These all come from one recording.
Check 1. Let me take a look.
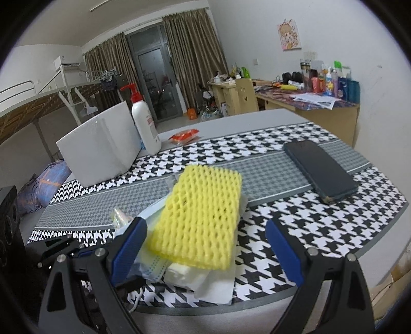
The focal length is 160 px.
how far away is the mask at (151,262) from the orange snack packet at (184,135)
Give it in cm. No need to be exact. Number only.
34
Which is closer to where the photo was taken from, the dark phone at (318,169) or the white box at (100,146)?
dark phone
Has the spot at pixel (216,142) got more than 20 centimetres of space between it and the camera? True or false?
true
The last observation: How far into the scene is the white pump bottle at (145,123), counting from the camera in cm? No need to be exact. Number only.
36
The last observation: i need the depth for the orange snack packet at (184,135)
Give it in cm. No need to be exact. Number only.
40
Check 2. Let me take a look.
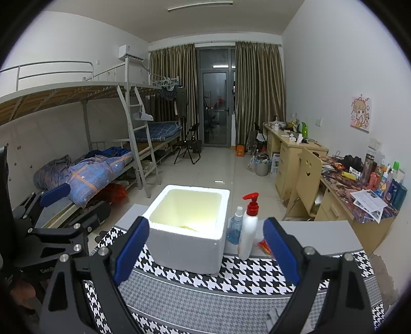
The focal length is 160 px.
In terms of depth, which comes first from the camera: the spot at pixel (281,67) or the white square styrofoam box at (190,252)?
white square styrofoam box at (190,252)
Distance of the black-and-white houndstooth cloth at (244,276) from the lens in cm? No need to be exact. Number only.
33
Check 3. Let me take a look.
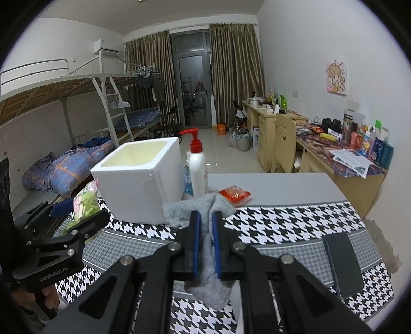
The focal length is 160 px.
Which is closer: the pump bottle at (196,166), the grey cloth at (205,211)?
grey cloth
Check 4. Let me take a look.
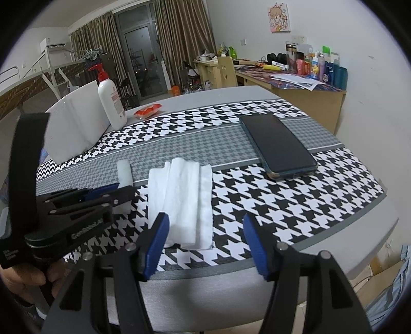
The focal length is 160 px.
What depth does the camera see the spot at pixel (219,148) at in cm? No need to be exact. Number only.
24
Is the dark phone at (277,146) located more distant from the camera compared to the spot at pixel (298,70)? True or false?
false
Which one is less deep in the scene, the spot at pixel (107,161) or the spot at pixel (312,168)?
spot at pixel (312,168)
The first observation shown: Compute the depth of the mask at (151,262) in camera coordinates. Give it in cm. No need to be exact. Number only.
11
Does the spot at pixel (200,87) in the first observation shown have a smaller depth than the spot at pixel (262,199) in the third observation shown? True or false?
false
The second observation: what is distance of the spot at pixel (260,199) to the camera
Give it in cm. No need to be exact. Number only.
194
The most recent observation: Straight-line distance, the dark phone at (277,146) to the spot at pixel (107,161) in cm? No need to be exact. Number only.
30
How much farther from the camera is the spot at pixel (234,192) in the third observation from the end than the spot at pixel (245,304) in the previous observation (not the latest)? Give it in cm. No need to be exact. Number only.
205
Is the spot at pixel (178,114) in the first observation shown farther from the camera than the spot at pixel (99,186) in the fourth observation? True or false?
true
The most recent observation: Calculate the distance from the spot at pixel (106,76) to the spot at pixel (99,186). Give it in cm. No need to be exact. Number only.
29
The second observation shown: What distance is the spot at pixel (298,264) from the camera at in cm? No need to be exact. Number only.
6
